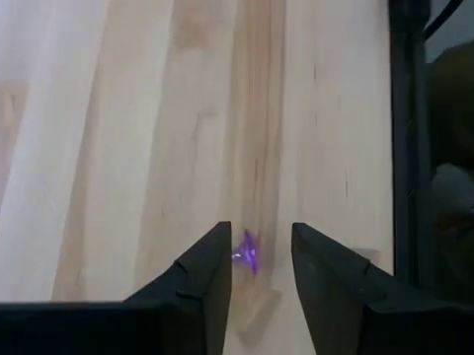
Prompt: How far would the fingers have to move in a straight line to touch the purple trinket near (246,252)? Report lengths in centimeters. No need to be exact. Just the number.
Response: 7

